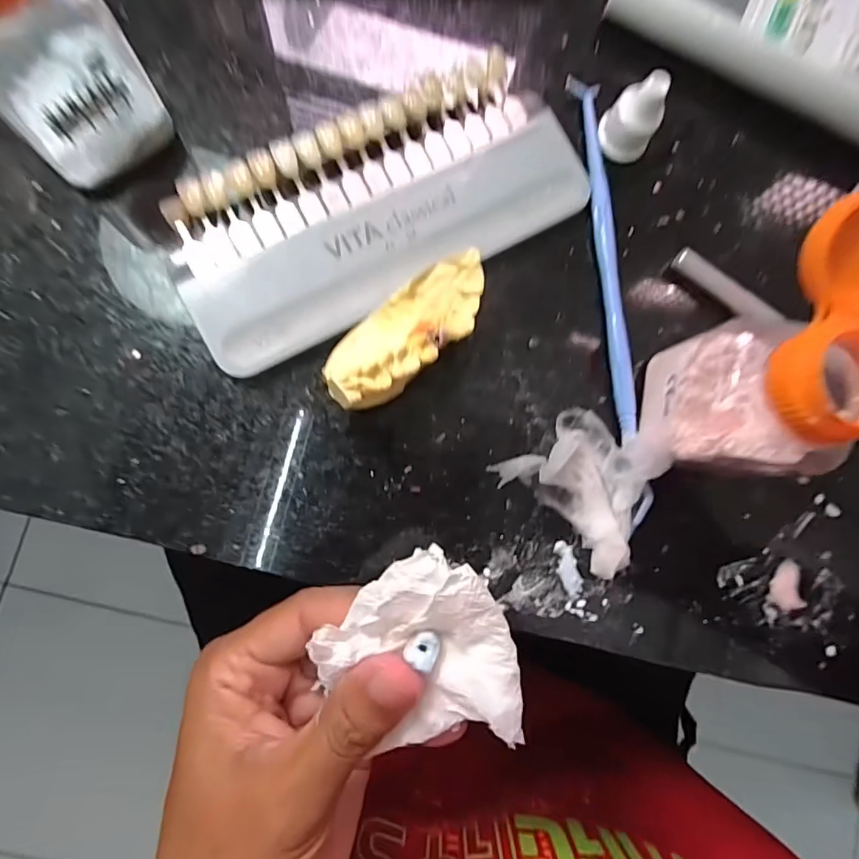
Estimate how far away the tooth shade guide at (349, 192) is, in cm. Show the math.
Endpoints: (180, 298), (552, 111)
Physical span: about 14.7 cm
Span in the image = sqrt((552 - 180)^2 + (298 - 111)^2) = 416 px
Focal length: about 500 px
Distance from the camera = focal length * physical span / span in the image = 500 * 14.7 / 416 = 17.7 cm
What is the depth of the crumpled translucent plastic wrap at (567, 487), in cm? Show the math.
Endpoints: (519, 455), (611, 579)
Physical span: about 5.3 cm
Span in the image = sqrt((611 - 519)^2 + (579 - 455)^2) = 154 px
Distance from the camera = focal length * physical span / span in the image = 500 * 5.3 / 154 = 17.2 cm
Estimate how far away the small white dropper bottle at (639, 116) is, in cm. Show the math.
Endpoints: (663, 69), (609, 160)
Physical span: about 3.8 cm
Span in the image = sqrt((663 - 609)^2 + (160 - 69)^2) = 106 px
Distance from the camera = focal length * physical span / span in the image = 500 * 3.8 / 106 = 17.9 cm
